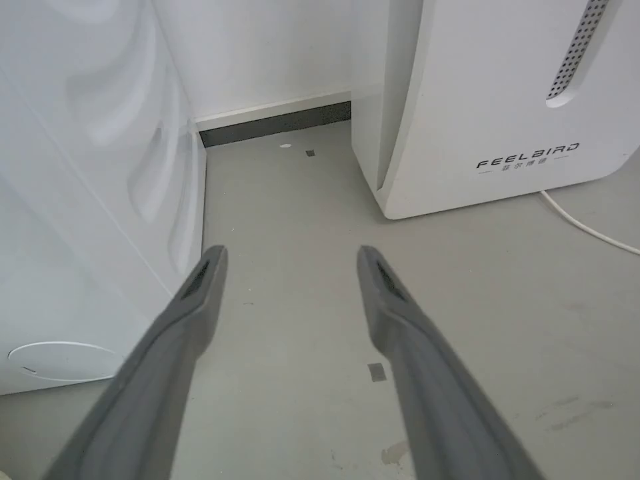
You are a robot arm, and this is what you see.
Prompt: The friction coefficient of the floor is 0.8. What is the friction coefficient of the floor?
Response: The floor's friction coefficient is 0.8.

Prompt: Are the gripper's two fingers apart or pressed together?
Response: The gripper's two fingers are apart.

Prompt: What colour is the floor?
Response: Grey

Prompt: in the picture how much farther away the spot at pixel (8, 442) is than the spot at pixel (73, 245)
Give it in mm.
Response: about 142 mm

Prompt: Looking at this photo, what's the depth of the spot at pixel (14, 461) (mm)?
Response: about 331 mm

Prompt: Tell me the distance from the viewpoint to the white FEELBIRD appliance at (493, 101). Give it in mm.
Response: about 377 mm

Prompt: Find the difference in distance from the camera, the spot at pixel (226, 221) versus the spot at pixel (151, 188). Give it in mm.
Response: about 224 mm

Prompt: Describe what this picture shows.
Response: Two grey gripper fingers point over a grey floor, with a white appliance marked FEELBIRD and a trailing white cable on the right and a white object with a rippled surface on the left.

